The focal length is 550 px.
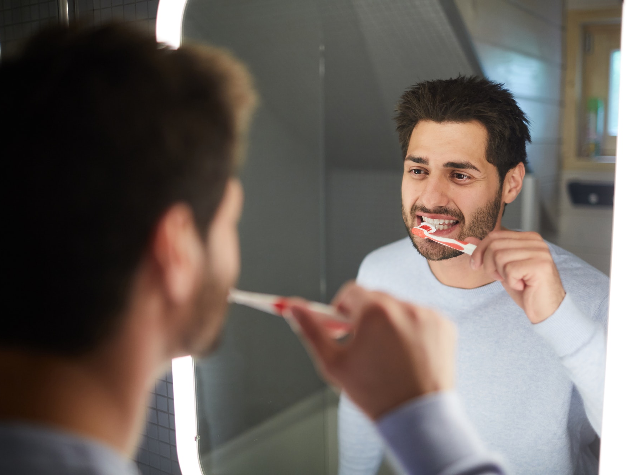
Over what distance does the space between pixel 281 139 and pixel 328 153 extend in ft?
0.47

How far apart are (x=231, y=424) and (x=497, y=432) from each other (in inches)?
27.7

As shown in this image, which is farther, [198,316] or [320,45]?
[320,45]

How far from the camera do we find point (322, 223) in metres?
1.17

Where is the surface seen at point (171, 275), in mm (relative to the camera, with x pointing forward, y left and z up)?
(574, 150, -39)

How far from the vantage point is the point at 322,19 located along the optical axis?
1.13 meters

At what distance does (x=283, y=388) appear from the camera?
1.29 metres

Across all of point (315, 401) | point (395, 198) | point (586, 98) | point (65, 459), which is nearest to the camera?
point (65, 459)

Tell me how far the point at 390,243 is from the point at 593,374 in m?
0.40

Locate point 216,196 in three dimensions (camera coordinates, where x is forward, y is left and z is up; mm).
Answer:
(611, 111, 46)

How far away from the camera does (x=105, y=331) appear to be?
55 centimetres

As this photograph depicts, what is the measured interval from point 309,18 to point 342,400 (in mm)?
796

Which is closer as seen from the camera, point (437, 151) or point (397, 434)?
point (397, 434)

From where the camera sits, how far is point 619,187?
0.82 metres

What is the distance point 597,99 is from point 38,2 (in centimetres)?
138

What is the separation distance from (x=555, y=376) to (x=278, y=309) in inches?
18.0

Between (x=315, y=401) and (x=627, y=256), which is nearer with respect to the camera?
(x=627, y=256)

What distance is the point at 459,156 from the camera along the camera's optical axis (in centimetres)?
89

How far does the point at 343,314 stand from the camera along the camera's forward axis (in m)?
0.75

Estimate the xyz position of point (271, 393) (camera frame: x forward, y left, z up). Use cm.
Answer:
(133, 11, -37)

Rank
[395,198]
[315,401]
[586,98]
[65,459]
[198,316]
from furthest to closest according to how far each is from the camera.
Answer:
[315,401]
[395,198]
[586,98]
[198,316]
[65,459]

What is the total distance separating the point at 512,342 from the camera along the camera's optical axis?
908 millimetres

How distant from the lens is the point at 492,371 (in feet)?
3.06
